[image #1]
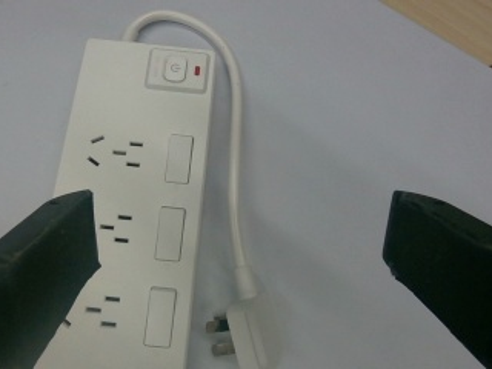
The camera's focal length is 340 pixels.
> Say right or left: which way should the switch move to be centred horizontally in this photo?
right
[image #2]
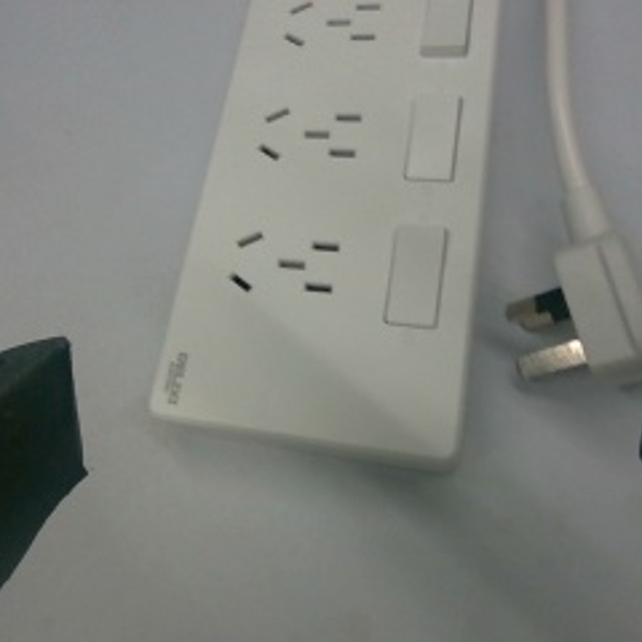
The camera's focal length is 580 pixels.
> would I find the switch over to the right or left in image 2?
right
